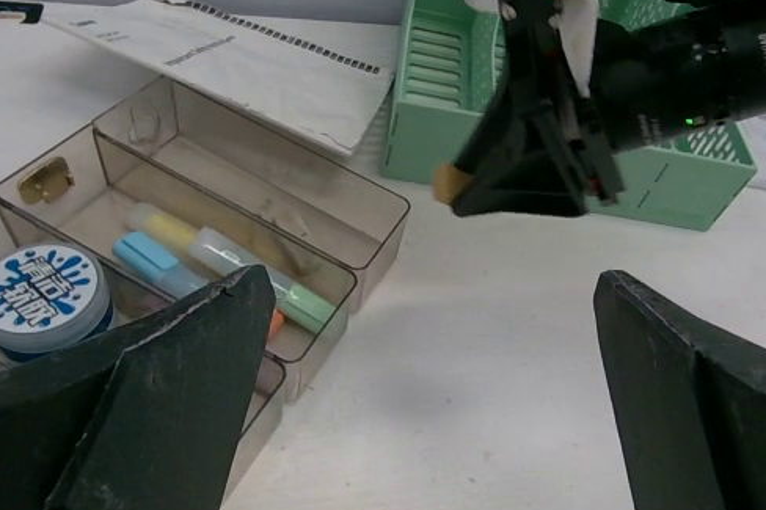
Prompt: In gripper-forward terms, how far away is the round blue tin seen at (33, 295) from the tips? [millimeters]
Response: roughly 96 mm

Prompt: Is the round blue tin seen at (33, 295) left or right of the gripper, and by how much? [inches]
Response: left 9.0 in

